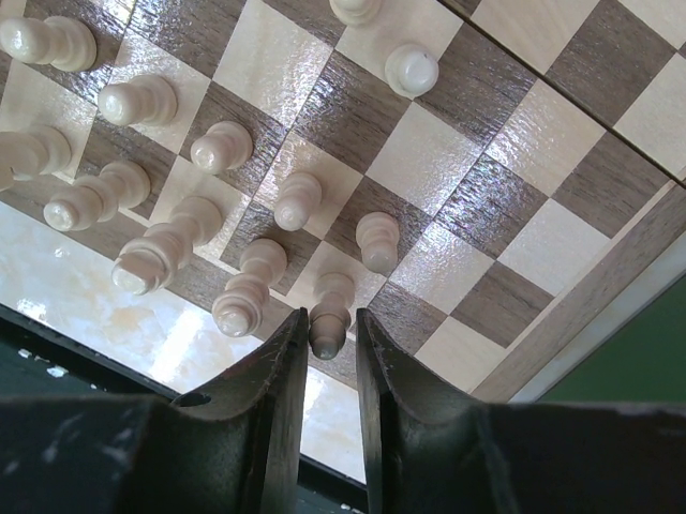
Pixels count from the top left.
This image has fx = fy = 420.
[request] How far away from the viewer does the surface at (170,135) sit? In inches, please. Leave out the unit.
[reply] 5.9
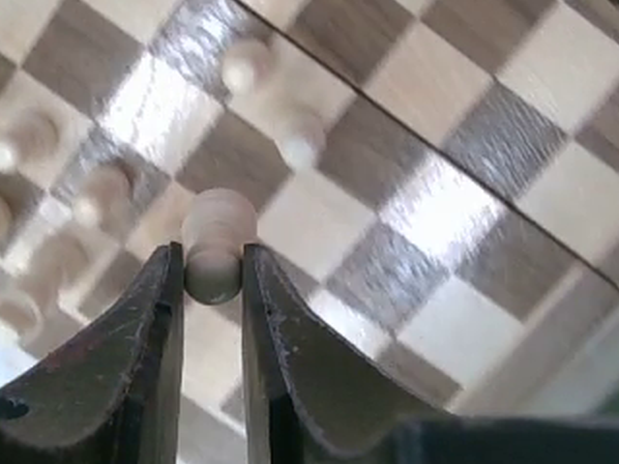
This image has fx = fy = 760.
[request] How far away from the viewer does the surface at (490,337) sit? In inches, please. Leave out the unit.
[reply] 10.4
